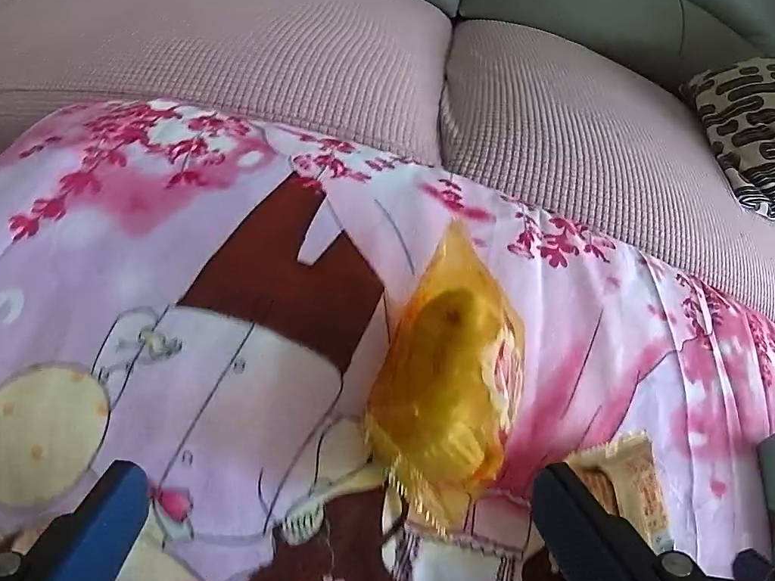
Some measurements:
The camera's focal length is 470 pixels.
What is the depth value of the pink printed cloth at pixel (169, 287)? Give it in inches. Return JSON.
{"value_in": 8.0}
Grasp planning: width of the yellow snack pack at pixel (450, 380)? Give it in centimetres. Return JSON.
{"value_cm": 5.4}
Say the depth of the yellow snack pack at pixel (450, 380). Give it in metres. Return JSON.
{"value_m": 0.154}
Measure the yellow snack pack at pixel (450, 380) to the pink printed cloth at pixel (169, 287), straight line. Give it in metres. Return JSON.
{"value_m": 0.131}
